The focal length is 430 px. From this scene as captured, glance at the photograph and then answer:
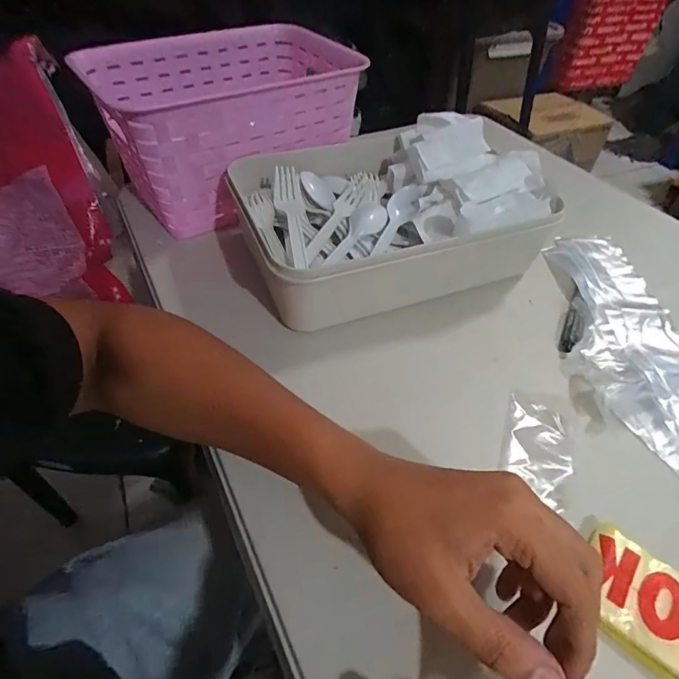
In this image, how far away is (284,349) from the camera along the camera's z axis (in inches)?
14.42

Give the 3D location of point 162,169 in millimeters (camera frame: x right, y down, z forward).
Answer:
(-161, -154, 389)

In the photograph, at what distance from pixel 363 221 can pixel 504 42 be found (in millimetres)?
1543

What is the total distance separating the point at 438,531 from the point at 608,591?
0.132 metres

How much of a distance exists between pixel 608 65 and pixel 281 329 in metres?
2.217

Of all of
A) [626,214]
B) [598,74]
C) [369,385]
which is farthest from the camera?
[598,74]

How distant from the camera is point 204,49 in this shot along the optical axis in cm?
47.8

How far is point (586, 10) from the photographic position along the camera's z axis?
5.363 feet

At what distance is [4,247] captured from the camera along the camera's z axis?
0.544m

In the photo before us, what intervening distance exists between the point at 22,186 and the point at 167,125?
29.8 centimetres

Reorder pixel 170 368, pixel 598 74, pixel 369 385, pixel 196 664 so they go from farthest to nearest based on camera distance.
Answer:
pixel 598 74 > pixel 196 664 > pixel 369 385 > pixel 170 368

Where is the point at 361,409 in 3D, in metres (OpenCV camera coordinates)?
(0.017, 0.054, 0.329)

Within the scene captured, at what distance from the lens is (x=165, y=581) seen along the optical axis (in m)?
0.395

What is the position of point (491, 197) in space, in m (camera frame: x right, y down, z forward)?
(0.146, -0.136, 0.410)

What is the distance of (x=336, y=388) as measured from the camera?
1.104 ft

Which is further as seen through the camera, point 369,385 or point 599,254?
point 599,254

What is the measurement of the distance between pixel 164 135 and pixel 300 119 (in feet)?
0.447

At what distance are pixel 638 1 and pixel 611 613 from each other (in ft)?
7.630

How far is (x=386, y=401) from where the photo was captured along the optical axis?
0.333m

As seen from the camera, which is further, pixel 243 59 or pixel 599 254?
pixel 243 59

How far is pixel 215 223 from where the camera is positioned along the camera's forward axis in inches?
18.29

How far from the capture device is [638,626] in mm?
230

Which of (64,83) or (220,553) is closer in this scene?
(220,553)
